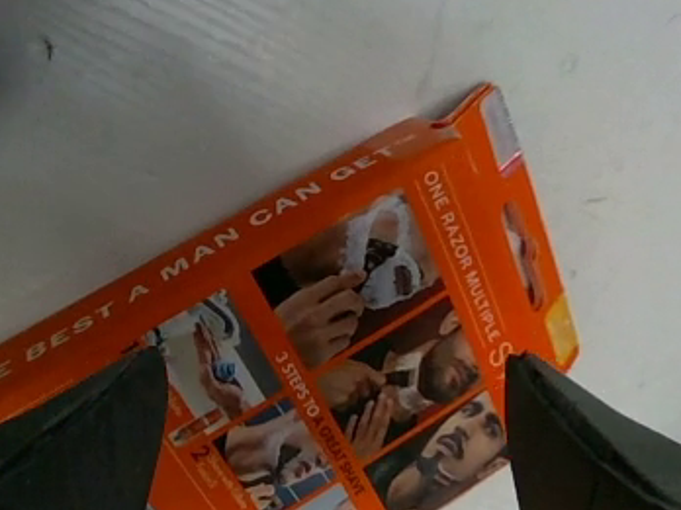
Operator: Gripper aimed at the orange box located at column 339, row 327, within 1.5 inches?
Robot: Yes
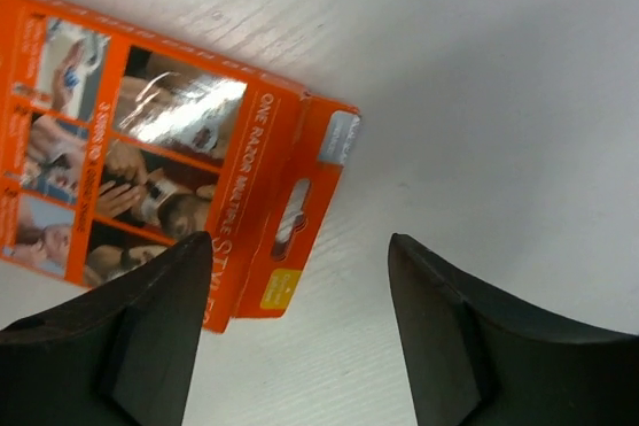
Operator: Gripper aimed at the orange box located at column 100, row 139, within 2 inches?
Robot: No
